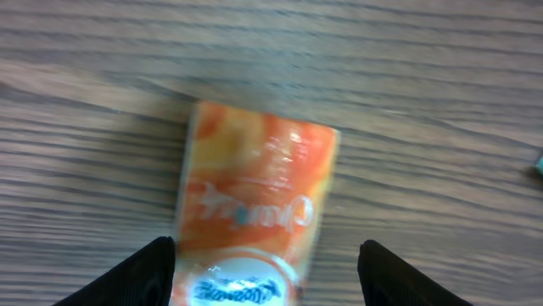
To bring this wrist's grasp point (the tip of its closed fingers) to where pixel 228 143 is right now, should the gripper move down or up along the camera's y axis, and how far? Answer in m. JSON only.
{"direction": "up", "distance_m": 0.038}

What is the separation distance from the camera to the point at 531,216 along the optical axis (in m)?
0.146

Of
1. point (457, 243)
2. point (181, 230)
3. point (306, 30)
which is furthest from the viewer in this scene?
point (457, 243)

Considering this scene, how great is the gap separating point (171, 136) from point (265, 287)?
0.232ft

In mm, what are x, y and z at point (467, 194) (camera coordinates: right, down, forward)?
(102, 22, 140)

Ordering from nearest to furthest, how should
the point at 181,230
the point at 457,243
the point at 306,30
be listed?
the point at 181,230 < the point at 306,30 < the point at 457,243

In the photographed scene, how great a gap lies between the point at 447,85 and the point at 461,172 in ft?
0.146

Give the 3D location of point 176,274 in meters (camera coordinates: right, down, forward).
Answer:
(-0.032, 0.042, 0.094)

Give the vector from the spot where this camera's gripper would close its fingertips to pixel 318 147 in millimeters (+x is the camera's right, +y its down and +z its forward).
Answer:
(18, -37, 6)

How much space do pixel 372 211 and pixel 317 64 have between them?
0.244 feet

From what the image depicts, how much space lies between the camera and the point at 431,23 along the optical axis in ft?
0.421

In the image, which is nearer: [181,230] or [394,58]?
[181,230]

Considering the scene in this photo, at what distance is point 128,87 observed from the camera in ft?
0.369

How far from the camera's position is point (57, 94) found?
0.358 feet

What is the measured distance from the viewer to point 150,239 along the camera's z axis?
0.120 m

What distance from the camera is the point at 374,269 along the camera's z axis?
0.083m

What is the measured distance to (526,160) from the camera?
0.468 ft

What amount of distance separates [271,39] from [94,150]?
0.289 feet

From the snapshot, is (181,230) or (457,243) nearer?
(181,230)

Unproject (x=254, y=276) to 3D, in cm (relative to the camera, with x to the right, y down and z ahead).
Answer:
(-0.5, 4.4, 9.6)

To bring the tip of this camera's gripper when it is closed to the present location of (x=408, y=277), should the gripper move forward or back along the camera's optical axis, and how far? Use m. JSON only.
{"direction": "back", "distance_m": 0.029}

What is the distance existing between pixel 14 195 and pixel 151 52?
8.0 cm

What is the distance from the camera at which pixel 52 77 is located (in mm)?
108

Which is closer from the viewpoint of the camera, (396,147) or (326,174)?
(326,174)

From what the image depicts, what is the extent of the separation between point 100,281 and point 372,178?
0.370 ft

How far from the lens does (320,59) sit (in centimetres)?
12.3

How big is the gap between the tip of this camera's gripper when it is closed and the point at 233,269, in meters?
0.013
